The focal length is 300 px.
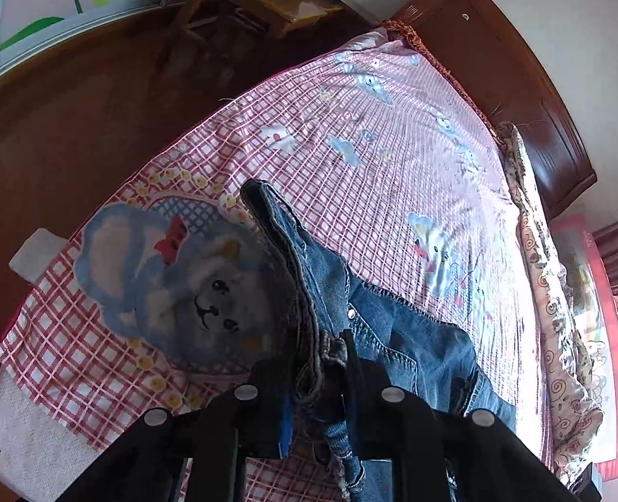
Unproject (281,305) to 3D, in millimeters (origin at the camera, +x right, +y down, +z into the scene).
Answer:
(-21, 42, 225)

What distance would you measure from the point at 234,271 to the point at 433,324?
0.761 feet

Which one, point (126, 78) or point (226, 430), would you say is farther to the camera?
point (126, 78)

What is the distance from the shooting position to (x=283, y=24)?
63.7 centimetres

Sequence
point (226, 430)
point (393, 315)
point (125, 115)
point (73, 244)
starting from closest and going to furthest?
point (226, 430) → point (73, 244) → point (393, 315) → point (125, 115)

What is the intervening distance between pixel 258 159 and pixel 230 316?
153mm

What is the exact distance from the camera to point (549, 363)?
2.114 ft

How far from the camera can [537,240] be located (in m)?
0.91

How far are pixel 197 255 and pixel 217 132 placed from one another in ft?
0.41

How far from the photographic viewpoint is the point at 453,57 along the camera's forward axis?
4.139 feet

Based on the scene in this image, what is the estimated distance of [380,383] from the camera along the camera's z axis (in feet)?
0.28

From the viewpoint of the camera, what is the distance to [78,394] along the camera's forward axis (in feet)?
0.38

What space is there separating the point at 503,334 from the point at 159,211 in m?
0.64

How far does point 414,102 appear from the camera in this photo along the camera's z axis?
0.73 meters

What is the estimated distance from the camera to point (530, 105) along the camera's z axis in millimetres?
1282

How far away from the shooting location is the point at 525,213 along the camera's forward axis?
98.2 cm

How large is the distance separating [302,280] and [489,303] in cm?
53.4

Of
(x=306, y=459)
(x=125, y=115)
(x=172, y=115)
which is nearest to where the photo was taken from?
(x=306, y=459)

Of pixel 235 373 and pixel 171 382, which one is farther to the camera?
pixel 235 373

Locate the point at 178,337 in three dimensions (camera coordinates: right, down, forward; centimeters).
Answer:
(-8.2, 5.3, 16.6)

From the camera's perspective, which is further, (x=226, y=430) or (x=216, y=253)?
(x=216, y=253)

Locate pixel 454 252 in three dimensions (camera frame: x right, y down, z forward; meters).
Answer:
(0.251, 0.000, 0.470)

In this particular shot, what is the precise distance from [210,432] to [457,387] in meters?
0.35
